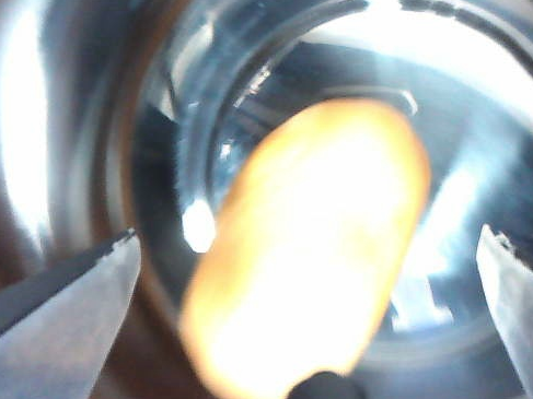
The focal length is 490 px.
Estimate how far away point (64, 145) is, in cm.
15.6
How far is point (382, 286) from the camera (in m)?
0.12
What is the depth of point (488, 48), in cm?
18.8
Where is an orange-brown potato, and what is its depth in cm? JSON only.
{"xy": [311, 238], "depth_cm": 11.8}
